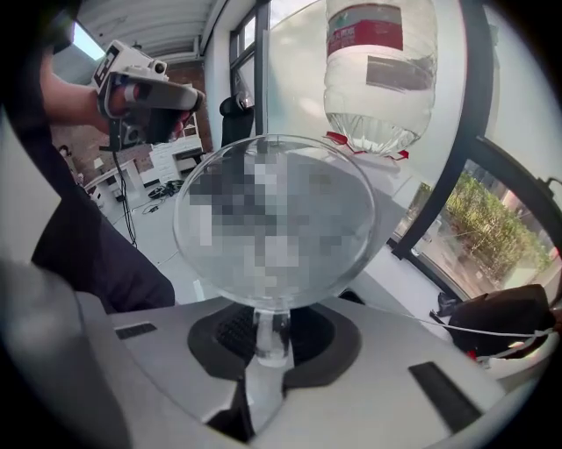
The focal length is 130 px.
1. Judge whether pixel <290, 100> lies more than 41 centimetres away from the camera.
Yes
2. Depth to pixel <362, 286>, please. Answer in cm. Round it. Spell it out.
Sixty centimetres
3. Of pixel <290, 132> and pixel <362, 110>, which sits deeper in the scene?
Pixel <290, 132>
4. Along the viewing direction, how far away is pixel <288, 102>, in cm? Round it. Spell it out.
Ninety-six centimetres
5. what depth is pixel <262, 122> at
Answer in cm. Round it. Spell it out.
One hundred twenty-nine centimetres
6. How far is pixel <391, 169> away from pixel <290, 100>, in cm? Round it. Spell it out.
One hundred twenty-three centimetres
